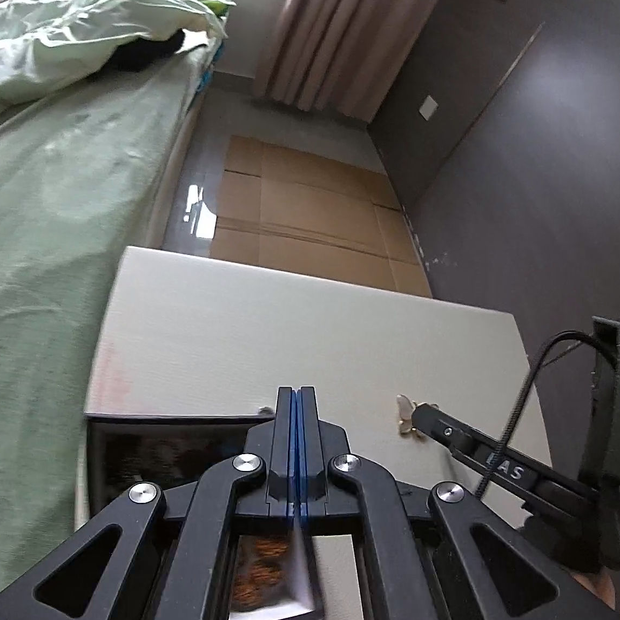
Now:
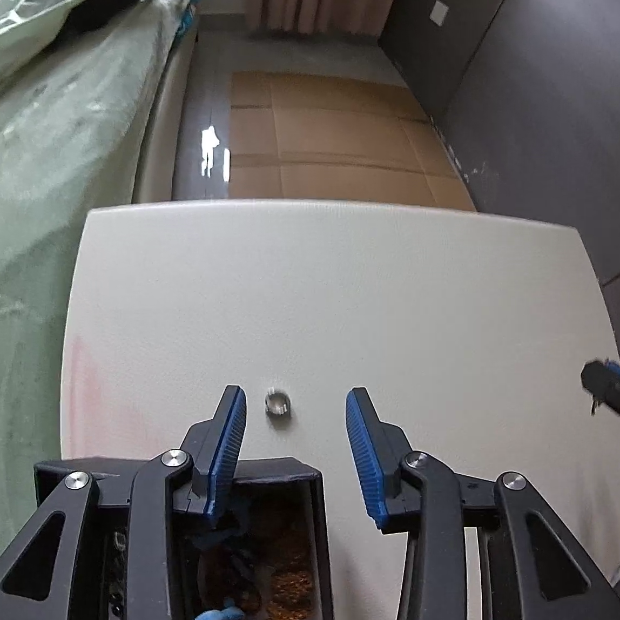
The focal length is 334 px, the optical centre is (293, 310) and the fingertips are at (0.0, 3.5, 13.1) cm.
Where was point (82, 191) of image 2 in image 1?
[117, 226]
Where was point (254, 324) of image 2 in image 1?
[252, 358]
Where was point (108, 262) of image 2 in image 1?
[142, 291]
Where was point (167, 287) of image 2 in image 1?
[188, 320]
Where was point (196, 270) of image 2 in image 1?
[210, 312]
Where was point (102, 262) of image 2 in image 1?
[137, 290]
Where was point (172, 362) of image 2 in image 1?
[189, 376]
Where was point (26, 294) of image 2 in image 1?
[62, 299]
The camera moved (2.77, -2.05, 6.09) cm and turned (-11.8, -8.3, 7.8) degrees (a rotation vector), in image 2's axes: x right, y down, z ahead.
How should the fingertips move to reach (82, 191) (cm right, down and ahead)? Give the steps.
Match in image 1: (117, 226)
Lens distortion: too large to triangulate
Estimated depth ≈ 20.5 cm
Right of the camera ≈ -16.0 cm
Down from the camera ≈ -9.0 cm
From the fingertips = (right, down, depth) - fingertips = (-16.0, -9.0, 20.5) - (0.0, 3.5, 13.1) = (-16.0, -12.5, 7.4) cm
Is that point where the fingertips would close? no
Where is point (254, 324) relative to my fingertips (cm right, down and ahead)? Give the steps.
Match in image 1: (252, 358)
Lens distortion: small
Without the rotation = (252, 358) rotated by (11.8, 8.3, -7.8) degrees = (303, 291)
Parallax in x = 303 - 254 = 49 px
Pixels from centre = 303 - 293 = 10 px
Depth = (focal length × move right - pixels from centre × move ahead) / parallax = (334 × 2.77 - 10 × 6.09) / 49 = (925.18 - 60.9) / 49 = 864.28 / 49 = 17.6 cm
Right of the camera = (x - centre x) × depth / focal length = (254 - 293) × 17.6 / 334 = -2.1 cm
Down from the camera = (y - centre y) × depth / focal length = (324 - 310) × 17.6 / 334 = 0.7 cm
From the fingertips = (right, down, depth) - fingertips = (-2.1, 0.7, 17.6) - (0.0, 3.5, 13.1) = (-2.1, -2.8, 4.5) cm
Is that point where the fingertips would close? no
